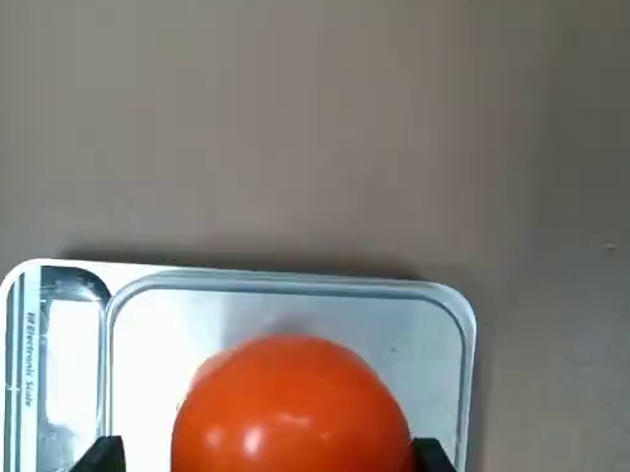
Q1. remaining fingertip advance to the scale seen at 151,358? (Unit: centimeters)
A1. 4.1

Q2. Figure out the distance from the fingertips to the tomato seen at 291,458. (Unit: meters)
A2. 0.041

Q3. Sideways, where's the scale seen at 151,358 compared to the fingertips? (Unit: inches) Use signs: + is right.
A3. -2.0

